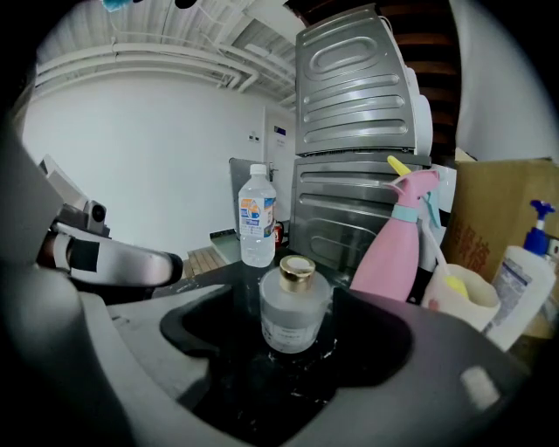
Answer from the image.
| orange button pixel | not visible |
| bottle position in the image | <296, 306> |
